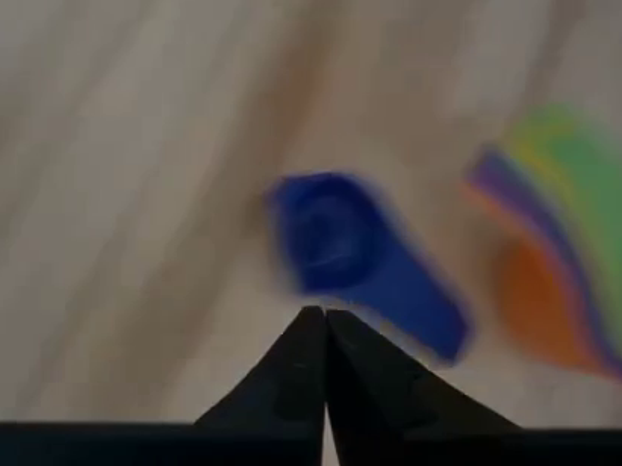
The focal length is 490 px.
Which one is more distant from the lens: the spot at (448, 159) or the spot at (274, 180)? the spot at (448, 159)
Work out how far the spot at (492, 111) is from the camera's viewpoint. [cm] 27.6 cm
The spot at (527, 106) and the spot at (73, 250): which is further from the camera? the spot at (527, 106)
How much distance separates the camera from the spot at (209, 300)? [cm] 20.7 cm
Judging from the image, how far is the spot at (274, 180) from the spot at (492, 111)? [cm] 13.5 cm
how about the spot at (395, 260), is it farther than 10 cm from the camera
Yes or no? yes
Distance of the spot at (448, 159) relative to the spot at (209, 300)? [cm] 14.4 cm
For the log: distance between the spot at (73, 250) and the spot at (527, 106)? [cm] 25.0 cm
